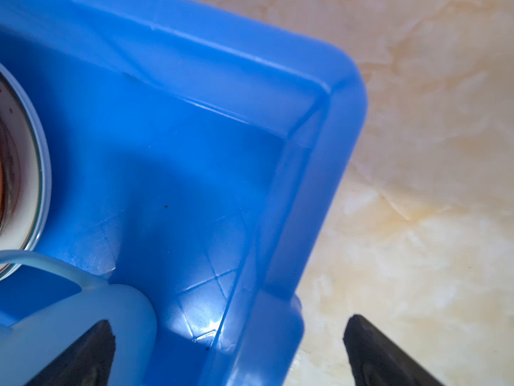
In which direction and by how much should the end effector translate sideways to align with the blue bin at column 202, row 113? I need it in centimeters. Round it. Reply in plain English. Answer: In the left-right direction, the blue bin at column 202, row 113 is displaced from the claw by 2 cm to the left.
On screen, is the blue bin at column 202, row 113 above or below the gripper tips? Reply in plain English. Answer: The blue bin at column 202, row 113 appears above the gripper tips in the image.
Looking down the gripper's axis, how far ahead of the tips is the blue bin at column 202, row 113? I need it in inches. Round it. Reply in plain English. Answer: Measured along the approach axis, the fingertips are short of the blue bin at column 202, row 113 by 5 in.
